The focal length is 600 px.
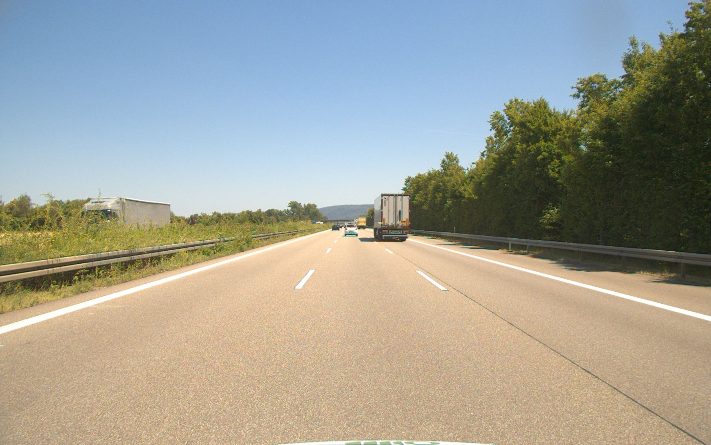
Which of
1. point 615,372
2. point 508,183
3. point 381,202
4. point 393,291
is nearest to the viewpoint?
point 615,372

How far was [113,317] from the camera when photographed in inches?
377

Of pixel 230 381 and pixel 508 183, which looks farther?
pixel 508 183

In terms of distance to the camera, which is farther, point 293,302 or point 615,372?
point 293,302

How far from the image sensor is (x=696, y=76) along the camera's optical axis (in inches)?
824

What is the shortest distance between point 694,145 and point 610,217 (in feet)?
25.0

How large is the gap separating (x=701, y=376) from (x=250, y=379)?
179 inches

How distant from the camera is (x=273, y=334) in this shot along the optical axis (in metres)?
8.28

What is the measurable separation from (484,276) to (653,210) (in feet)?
36.6

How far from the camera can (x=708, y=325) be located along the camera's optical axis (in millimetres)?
9204

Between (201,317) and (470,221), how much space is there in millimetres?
52924

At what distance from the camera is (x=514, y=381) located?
585 cm

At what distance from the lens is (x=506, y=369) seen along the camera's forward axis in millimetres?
6370

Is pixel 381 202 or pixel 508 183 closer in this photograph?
pixel 508 183

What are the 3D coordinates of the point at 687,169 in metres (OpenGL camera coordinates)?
(12.02, 1.74, -22.02)

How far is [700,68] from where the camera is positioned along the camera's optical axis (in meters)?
20.9

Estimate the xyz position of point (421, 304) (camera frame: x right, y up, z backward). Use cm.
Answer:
(115, -156, -1151)

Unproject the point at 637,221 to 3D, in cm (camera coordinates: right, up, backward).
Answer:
(1206, -12, -2611)

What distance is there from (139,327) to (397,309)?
14.4ft

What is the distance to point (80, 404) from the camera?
499 cm

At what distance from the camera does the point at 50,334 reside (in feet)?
26.4

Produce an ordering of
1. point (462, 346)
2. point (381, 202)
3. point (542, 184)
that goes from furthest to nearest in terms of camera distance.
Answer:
point (381, 202) → point (542, 184) → point (462, 346)

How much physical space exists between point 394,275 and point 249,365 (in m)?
11.5
